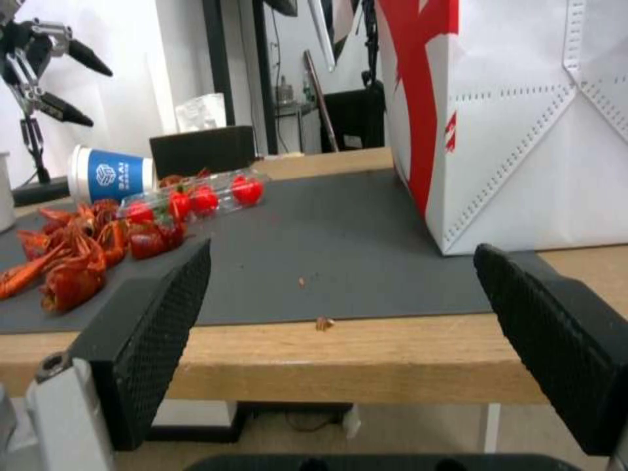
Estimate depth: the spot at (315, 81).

I'd estimate 258.8 cm.

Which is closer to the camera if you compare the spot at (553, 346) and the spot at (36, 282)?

The closer one is the spot at (553, 346).

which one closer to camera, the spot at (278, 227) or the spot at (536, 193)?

Should be the spot at (536, 193).

